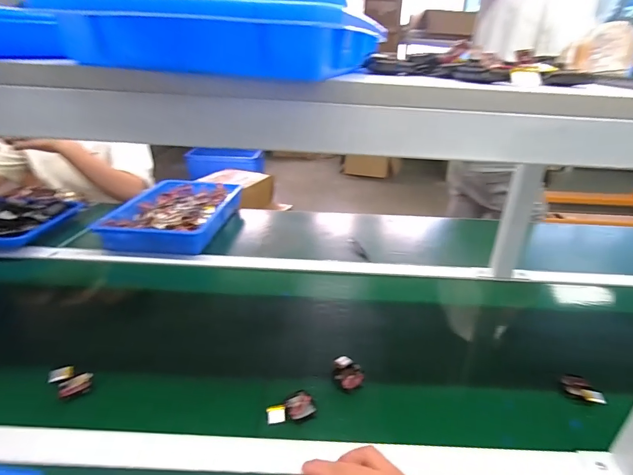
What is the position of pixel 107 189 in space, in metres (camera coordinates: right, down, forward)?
(-0.546, -0.127, 1.022)

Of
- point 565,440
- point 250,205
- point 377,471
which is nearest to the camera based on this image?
point 377,471

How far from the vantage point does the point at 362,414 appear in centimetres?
50.1

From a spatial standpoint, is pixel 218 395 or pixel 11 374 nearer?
pixel 218 395

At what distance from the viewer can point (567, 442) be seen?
1.478 ft

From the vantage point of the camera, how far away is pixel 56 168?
1.127 meters

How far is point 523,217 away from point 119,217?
2.964ft

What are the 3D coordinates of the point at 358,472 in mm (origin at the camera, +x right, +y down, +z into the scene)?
(37, 203, 317)

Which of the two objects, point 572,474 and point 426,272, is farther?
point 426,272

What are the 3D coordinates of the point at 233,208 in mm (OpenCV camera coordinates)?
(-219, -76, 1017)

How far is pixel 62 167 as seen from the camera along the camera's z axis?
44.76 inches

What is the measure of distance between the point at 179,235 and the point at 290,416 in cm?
49.8

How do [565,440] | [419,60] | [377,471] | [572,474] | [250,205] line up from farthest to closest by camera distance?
[250,205], [565,440], [572,474], [419,60], [377,471]

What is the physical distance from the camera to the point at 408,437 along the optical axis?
478mm

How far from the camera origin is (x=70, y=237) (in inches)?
36.26

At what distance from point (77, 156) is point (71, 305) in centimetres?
42.4

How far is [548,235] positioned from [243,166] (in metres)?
1.988

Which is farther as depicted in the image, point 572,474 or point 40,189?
point 40,189

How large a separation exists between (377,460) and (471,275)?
56.9 cm

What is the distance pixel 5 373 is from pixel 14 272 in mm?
586

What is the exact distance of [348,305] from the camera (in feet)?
2.447

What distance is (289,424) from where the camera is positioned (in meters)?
0.478

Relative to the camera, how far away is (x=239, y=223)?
1.067m
